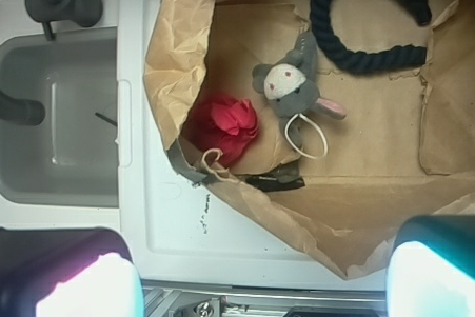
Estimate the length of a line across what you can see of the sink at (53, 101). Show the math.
Physical span ≈ 17.0 cm
Edges: (53, 41), (53, 203)
Apparent span = 203 − 41 = 162 px
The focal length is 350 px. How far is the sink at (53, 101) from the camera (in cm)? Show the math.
Distance from the camera = focal length × physical span ÷ apparent span = 350 × 17.0 ÷ 162 = 36.7 cm
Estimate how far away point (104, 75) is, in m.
0.352
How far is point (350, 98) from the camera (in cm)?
29.4
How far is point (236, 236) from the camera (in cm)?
30.7
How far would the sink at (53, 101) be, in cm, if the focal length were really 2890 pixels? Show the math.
Distance from the camera = focal length × physical span ÷ apparent span = 2890 × 17.0 ÷ 162 = 303.3 cm
